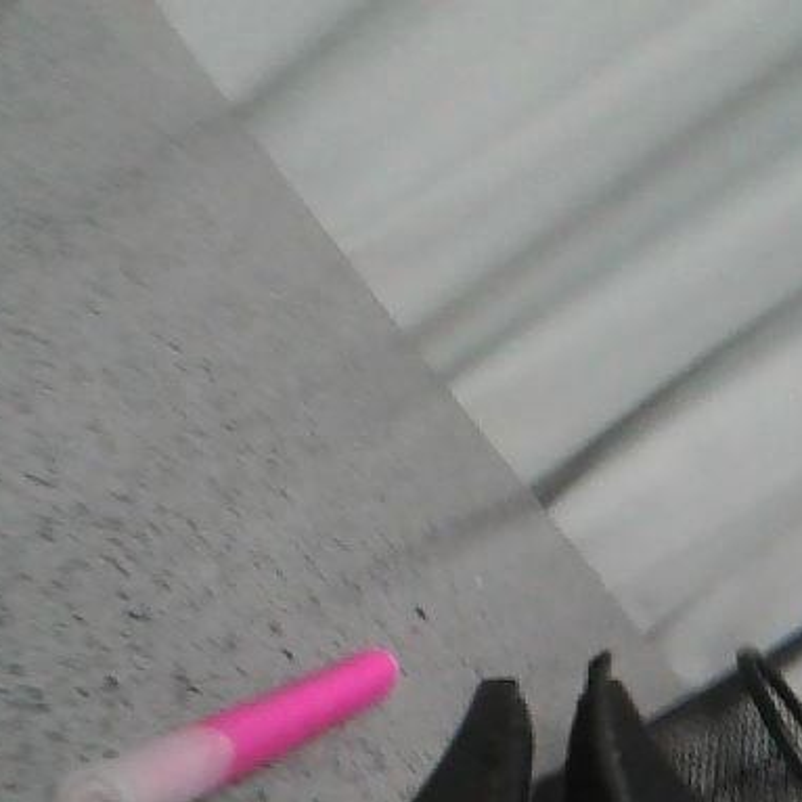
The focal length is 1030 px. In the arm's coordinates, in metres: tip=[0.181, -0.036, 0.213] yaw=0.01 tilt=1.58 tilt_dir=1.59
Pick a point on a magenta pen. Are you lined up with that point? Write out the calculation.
Magenta pen: pixel (116, 796)
Spot straight below the gripper: (552, 754)
Error right in the picture ≈ -0.001 m
Error up in the picture ≈ 0.080 m, after correcting for the viewing angle (in raw pixels, the point is below the landing spot)
Picture right, in the arm's axes = (cos(yaw), sin(yaw)) = (cos(0.01), sin(0.01)) = (1.000, 0.010)
Picture up, in the arm's axes = (-sin(yaw), cos(yaw)) = (-0.010, 1.000)
Move = error right * picture right + error up * picture up = -0.001 * (1.000, 0.010) + 0.080 * (-0.010, 1.000) = (-0.002, 0.080) m
Target = tip + move = (0.181, -0.036) + (-0.002, 0.080) = (0.179, 0.044) m
Length of the move = sqrt((-0.002)^2 + 0.080^2) = 0.080 m
Lined up (within 0.02 m)? 0.080 >= 0.02, so no
